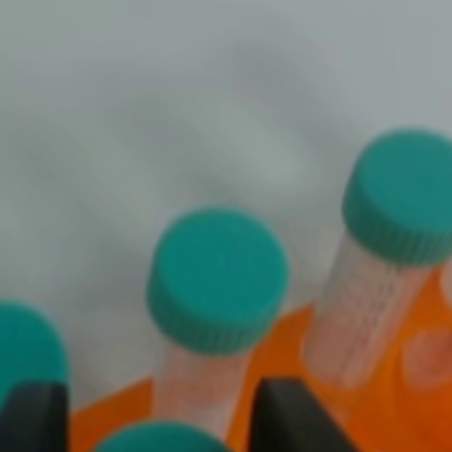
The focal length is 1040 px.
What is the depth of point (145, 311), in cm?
22.5
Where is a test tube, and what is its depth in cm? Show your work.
Pixel: (217, 286)
Edges: (147, 297), (263, 336)
Apparent size = √((263 − 147)² + (336 − 297)²) = 122 px
True size ≈ 1.5 cm
Distance = focal length × true size ÷ apparent size = 1040 × 1.5 ÷ 122 = 12.8 cm
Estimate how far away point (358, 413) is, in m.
0.183
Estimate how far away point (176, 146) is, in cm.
25.6
